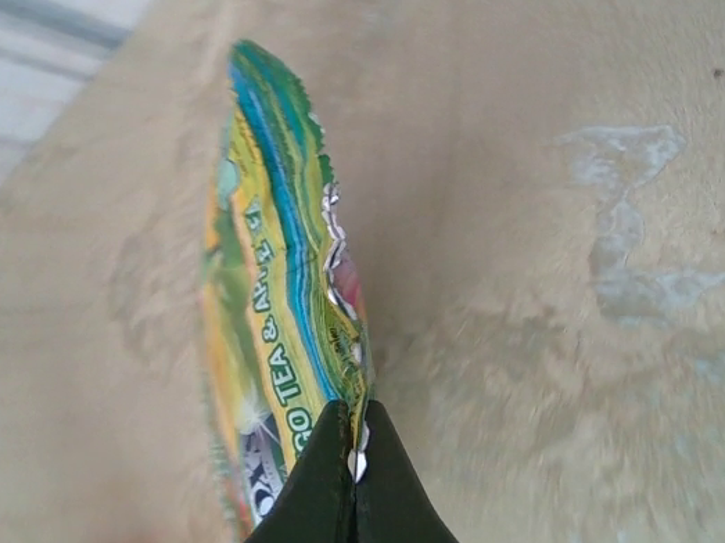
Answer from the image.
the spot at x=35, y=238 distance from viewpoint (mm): 388
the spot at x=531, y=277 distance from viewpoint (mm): 169
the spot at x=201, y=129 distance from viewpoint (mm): 268
